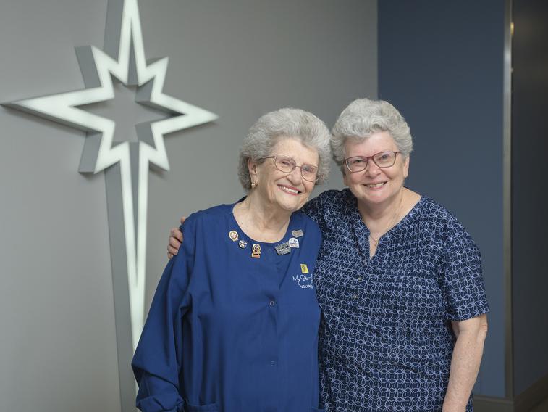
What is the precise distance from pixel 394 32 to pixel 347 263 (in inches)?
117

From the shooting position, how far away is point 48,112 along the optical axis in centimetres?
233

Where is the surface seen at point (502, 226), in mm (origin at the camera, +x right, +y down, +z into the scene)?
(1399, 126, 4194)

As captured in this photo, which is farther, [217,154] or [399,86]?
[399,86]

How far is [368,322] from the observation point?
1949mm

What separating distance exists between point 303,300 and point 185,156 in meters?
1.32

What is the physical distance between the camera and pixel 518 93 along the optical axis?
13.9 feet

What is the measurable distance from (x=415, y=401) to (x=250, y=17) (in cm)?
221

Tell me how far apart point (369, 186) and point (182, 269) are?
591 millimetres

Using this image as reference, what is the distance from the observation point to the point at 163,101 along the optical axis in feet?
9.29

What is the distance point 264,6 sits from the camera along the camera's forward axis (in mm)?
3595

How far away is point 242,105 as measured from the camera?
136 inches

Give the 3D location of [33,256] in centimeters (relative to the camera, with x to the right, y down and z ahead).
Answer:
(-82, 17, 236)

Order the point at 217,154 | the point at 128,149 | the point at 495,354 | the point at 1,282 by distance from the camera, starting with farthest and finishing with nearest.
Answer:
the point at 495,354 → the point at 217,154 → the point at 128,149 → the point at 1,282

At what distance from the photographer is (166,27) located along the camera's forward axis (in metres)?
2.94

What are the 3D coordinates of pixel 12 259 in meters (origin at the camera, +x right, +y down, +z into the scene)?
(-0.86, 0.18, 2.29)

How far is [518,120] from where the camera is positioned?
13.9 feet

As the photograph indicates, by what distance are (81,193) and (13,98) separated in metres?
0.44

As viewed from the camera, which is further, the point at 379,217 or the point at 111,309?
the point at 111,309

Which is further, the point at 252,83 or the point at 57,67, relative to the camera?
the point at 252,83

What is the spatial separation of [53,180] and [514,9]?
302 cm

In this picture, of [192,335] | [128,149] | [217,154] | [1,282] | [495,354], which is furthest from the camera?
[495,354]

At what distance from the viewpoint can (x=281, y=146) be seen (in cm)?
198
